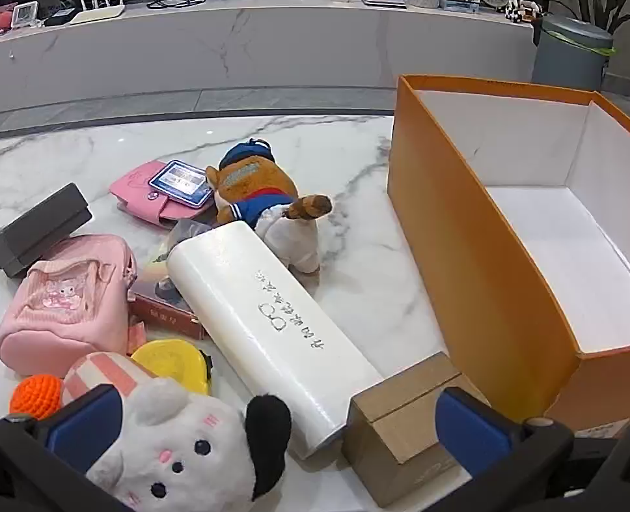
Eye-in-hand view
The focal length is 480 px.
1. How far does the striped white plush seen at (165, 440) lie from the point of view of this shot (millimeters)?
186mm
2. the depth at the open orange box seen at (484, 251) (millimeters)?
250mm
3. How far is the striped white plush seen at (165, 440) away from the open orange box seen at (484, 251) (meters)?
0.184m
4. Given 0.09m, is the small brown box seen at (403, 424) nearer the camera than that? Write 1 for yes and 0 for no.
0
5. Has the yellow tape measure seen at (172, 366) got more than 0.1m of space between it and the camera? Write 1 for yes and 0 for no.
1
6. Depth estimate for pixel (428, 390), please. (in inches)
8.7in
